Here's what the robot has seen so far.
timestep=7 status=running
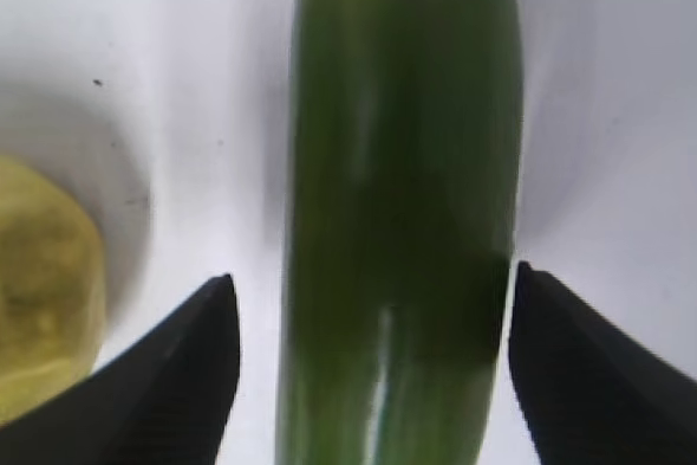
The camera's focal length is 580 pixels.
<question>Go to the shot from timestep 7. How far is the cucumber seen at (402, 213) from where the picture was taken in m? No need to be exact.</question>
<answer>Depth: 0.10 meters.</answer>
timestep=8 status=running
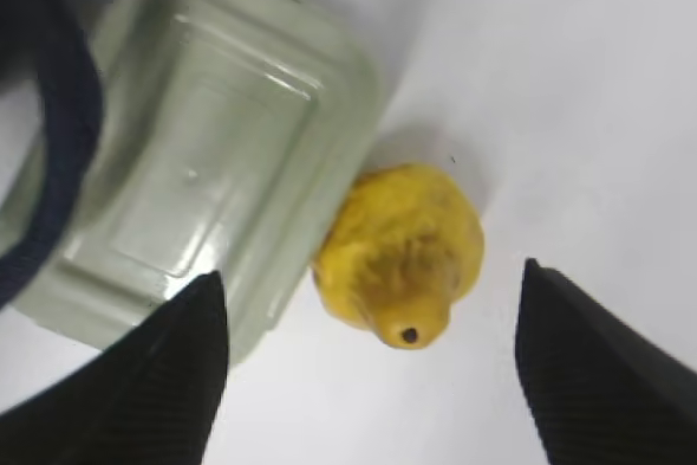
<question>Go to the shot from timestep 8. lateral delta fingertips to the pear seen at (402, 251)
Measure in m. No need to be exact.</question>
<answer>Around 0.01 meters right.</answer>
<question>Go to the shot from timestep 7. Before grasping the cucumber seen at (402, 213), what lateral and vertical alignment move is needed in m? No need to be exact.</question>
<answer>The move is 0.00 meters right and 0.03 meters up.</answer>
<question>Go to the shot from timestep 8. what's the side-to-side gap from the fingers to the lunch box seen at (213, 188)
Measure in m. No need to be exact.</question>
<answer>I'd say 0.06 meters left.</answer>
